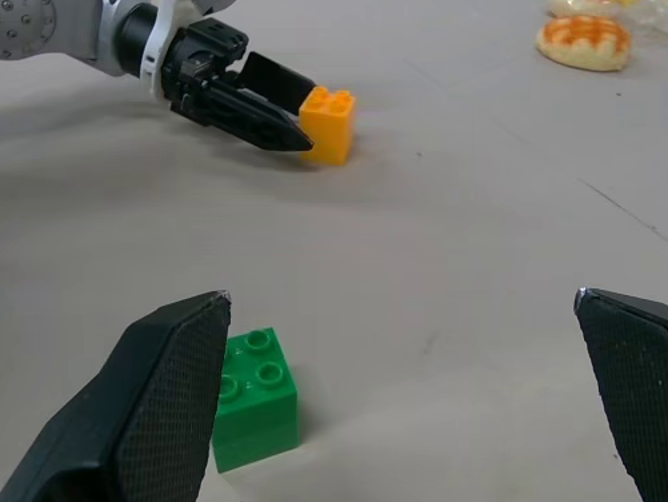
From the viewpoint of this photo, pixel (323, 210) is 308 mm away.
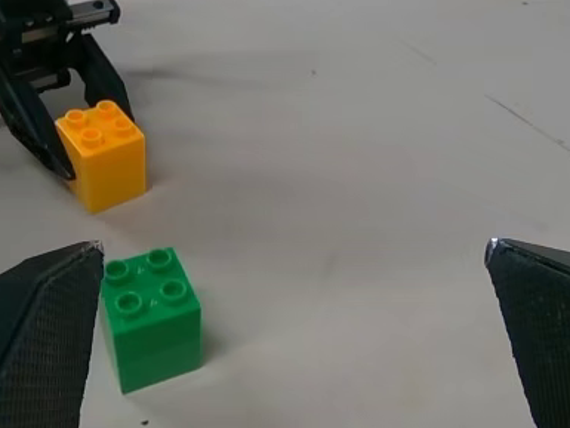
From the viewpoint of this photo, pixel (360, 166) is 311 mm away.
